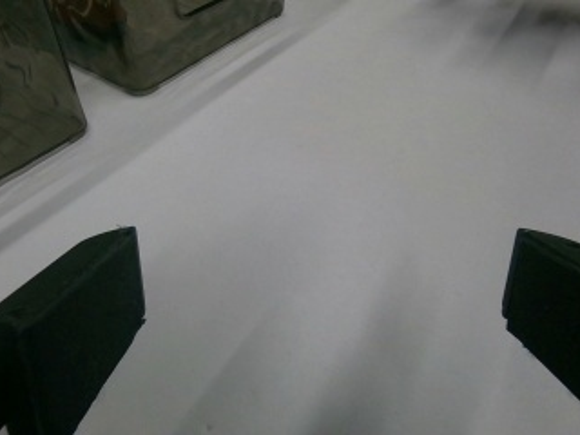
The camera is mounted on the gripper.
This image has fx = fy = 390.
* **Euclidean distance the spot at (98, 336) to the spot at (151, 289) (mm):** 78
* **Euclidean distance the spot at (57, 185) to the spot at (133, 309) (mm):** 121
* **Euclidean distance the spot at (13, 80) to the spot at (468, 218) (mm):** 203
